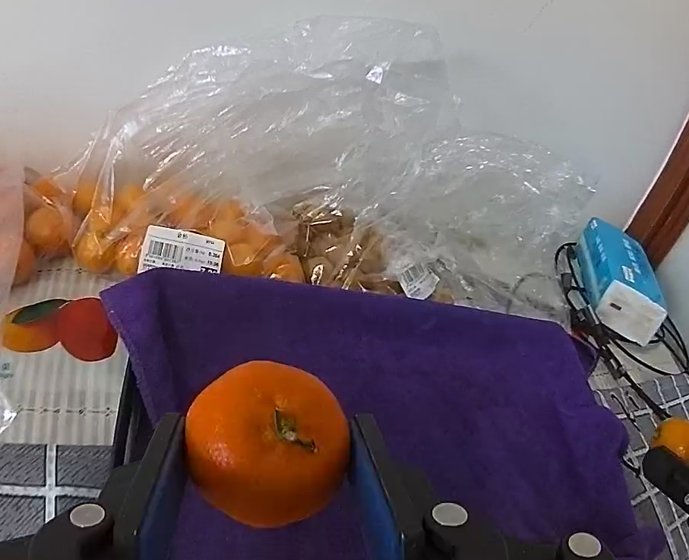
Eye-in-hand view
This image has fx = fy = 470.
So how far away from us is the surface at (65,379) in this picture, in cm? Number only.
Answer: 23.7
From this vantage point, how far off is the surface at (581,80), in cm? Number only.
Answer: 42.0
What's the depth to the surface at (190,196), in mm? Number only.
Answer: 315
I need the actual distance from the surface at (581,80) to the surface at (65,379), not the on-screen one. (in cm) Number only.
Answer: 53.4
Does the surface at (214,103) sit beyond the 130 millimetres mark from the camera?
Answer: Yes
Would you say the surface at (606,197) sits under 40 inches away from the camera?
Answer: Yes
